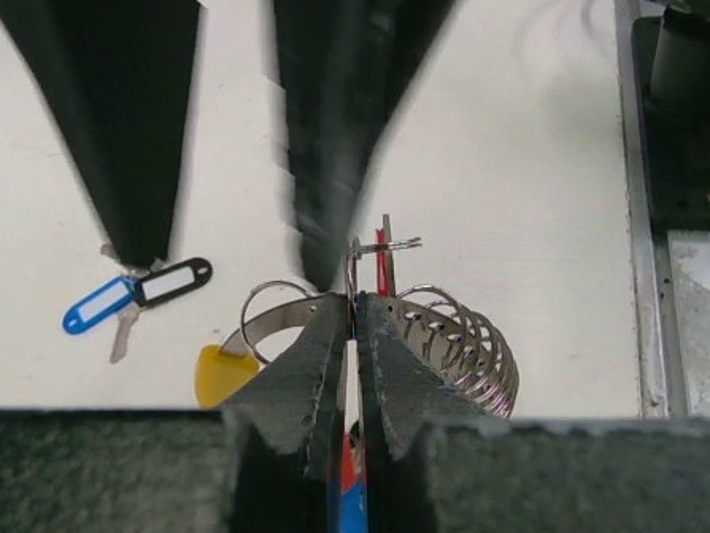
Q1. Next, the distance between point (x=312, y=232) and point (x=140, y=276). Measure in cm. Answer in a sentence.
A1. The vector from point (x=312, y=232) to point (x=140, y=276) has a length of 30 centimeters.

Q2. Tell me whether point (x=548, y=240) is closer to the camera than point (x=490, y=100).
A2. Yes

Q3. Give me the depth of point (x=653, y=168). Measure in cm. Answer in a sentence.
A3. Looking through the camera, point (x=653, y=168) is about 35 centimeters away.

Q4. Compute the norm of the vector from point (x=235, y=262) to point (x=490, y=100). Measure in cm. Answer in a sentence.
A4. As the crow flies, point (x=235, y=262) to point (x=490, y=100) is 21 centimeters.

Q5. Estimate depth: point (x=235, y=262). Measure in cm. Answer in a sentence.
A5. The camera is separated from point (x=235, y=262) by 37 centimeters.

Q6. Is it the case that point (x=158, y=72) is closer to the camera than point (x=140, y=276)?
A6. Yes

